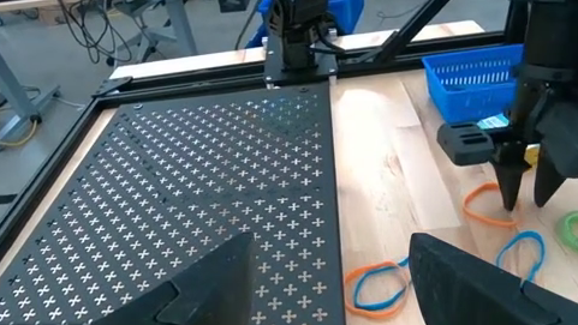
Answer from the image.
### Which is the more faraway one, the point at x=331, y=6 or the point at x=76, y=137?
The point at x=331, y=6, by depth.

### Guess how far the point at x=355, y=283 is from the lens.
It's about 14.1 in away.

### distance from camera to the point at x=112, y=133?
Somewhere near 25.3 in.

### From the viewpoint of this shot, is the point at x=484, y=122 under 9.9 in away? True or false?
False

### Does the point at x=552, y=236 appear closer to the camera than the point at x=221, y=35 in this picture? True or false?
True

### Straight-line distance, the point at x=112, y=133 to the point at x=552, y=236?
The distance is about 24.5 in.

